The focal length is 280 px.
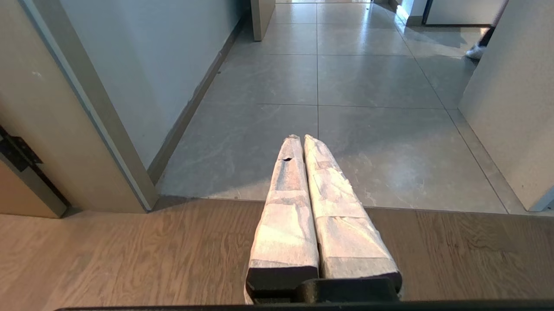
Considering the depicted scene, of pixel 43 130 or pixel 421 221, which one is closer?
pixel 43 130

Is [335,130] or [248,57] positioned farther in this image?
[248,57]

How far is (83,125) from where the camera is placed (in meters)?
0.722

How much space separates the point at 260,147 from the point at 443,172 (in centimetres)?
72.6

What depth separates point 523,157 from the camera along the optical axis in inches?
37.01

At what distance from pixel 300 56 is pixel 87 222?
59.81 inches

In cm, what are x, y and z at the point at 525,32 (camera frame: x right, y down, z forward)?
(85.9, -44.4, 95.4)

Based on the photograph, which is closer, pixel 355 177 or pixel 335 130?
pixel 355 177

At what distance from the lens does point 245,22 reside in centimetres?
241.0

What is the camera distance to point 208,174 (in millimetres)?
1094

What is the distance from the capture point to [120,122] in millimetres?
791

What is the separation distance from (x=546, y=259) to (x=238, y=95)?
1.379 metres

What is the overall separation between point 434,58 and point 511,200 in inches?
46.09

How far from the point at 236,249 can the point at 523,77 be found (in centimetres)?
112.3

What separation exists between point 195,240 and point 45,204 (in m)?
0.519

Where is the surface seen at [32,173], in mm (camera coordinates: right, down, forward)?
(-761, 39, 878)

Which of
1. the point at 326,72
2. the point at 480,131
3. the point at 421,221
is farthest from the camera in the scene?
the point at 326,72

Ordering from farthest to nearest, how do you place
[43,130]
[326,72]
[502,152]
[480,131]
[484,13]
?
1. [484,13]
2. [326,72]
3. [480,131]
4. [502,152]
5. [43,130]

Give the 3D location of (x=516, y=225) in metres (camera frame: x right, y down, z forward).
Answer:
(0.766, 0.204, 0.883)

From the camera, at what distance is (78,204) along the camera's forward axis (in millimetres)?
981

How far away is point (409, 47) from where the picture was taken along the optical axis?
6.303 ft

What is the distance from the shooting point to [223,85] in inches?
63.06

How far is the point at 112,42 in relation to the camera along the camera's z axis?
2.662 ft
